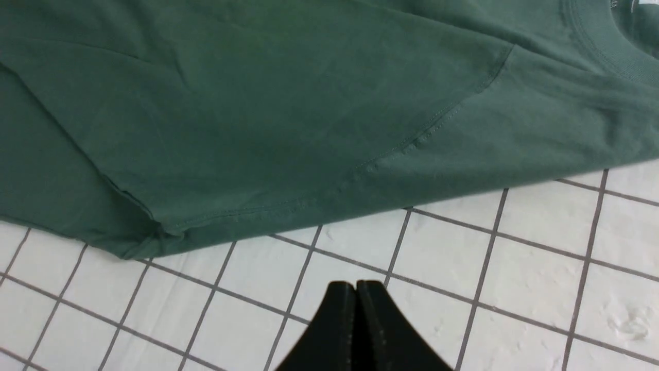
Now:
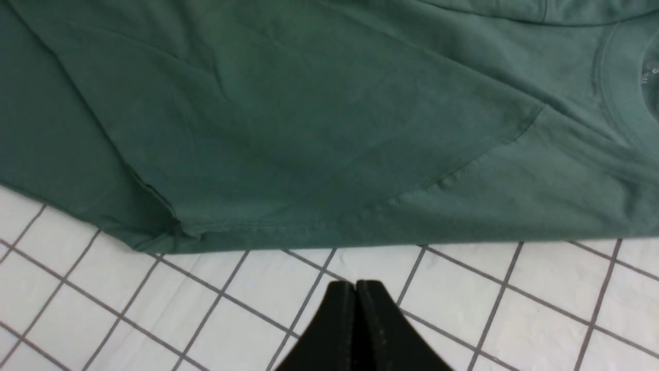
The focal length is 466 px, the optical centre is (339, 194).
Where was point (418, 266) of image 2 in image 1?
[405, 230]
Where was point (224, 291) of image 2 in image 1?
[217, 285]
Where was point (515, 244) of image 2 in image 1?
[499, 192]
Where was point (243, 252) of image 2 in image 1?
[230, 244]
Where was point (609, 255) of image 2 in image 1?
[598, 187]
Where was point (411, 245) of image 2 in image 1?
[395, 209]
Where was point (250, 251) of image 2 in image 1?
[237, 241]
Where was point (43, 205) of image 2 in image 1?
[28, 228]
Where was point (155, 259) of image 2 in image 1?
[145, 265]
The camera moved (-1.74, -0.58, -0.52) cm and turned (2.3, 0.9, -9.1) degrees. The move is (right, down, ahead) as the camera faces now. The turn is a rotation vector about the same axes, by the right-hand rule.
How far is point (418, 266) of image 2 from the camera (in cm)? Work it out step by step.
In image 1: (405, 230)
Lens distortion: small
With the camera's turn undone = (405, 230) rotated by (-2.3, -0.9, 9.1) degrees = (390, 258)
Shift in x = 390 − 418 = -28 px
Pixels from centre = 390 − 339 = 51 px
Depth = (focal length × move right − pixels from centre × move ahead) ÷ shift = (466 × (-1.74) − 51 × (-0.52)) ÷ (-28) = (-810.84 − (-26.52)) ÷ (-28) = -784.32 ÷ (-28) = 28.0 cm
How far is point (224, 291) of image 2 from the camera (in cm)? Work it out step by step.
In image 1: (217, 285)
Lens distortion: small
With the camera's turn undone = (217, 285) rotated by (-2.3, -0.9, 9.1) degrees = (194, 284)
Shift in x = 194 − 224 = -30 px
Pixels from centre = 194 − 339 = -145 px
Depth = (focal length × move right − pixels from centre × move ahead) ÷ shift = (466 × (-1.74) − (-145) × (-0.52)) ÷ (-30) = (-810.84 − 75.4) ÷ (-30) = -886.24 ÷ (-30) = 29.5 cm
